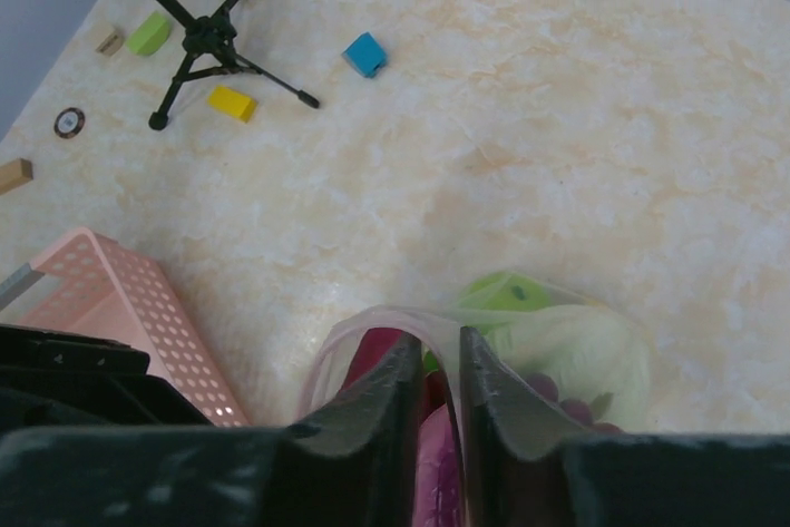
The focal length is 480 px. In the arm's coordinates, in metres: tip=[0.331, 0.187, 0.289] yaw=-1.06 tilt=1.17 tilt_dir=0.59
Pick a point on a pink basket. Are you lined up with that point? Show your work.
Pink basket: at (150, 325)
Where the gripper would land if lowered straight down: (502, 384)
Error right in the image ≈ -0.291 m
Error up in the image ≈ 0.045 m
Image right, in the arm's axes = (cos(yaw), sin(yaw)) = (cos(-1.06), sin(-1.06)) = (0.489, -0.872)
Image up, in the arm's axes = (-sin(yaw), cos(yaw)) = (0.872, 0.489)
Move = error right · image right + error up · image up = -0.291 · (0.489, -0.872) + 0.045 · (0.872, 0.489) = (-0.103, 0.276) m
Target = tip + move = (0.331, 0.187) + (-0.103, 0.276) = (0.228, 0.463) m
Distance to move = √((-0.103)² + 0.276²) = 0.295 m
Lined up (within 0.02 m)? 0.295 ≥ 0.02, so no
